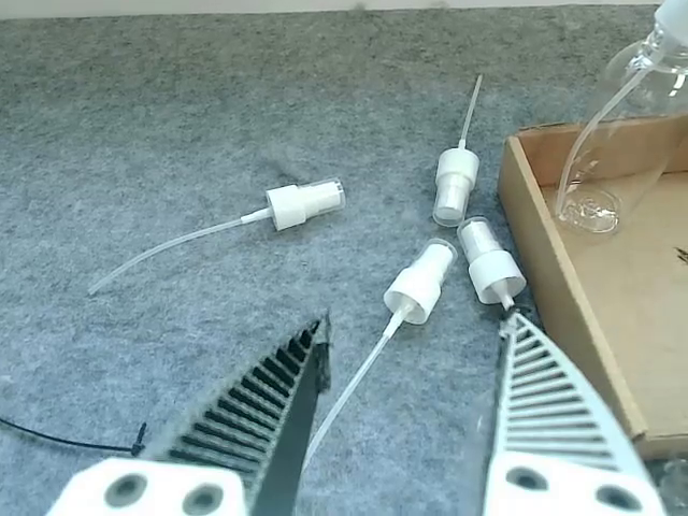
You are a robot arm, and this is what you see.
### Check if pixel <541, 65> is closer to camera than pixel <61, 403>. Write 1 for yes and 0 for no.
0

### From this vantage point, how far off is pixel <6, 458> in inches? Just the number.
8.3

### Find the depth of pixel <619, 195>. In inches, please. Just the number.
9.6

